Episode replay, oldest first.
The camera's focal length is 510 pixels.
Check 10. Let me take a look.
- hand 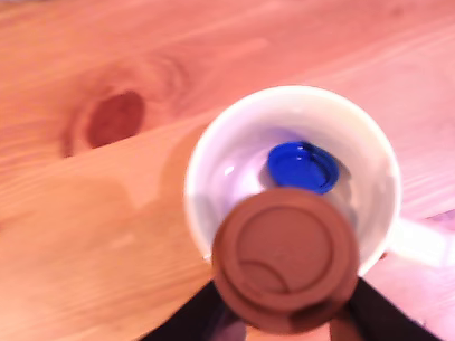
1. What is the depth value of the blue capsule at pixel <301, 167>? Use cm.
26 cm.
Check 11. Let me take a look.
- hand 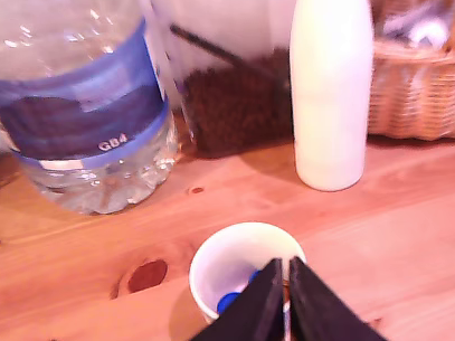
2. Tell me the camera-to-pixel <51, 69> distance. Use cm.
40 cm.
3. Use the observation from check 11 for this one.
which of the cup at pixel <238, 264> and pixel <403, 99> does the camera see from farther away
Pixel <403, 99>.
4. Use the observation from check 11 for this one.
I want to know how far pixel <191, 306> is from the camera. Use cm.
44 cm.
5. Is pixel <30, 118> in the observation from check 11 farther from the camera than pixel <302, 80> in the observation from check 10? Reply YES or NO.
YES.
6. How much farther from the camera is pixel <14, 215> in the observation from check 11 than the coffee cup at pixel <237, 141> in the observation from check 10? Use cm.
32 cm.
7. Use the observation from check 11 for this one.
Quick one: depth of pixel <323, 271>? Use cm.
45 cm.
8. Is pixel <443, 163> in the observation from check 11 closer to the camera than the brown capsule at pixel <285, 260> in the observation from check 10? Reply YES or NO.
NO.
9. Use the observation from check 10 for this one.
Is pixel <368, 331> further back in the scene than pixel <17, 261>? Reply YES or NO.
NO.
